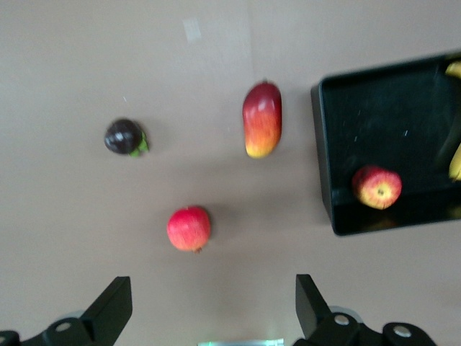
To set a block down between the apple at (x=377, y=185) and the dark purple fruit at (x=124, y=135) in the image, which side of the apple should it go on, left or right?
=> left
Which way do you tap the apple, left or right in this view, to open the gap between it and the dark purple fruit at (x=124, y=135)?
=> right
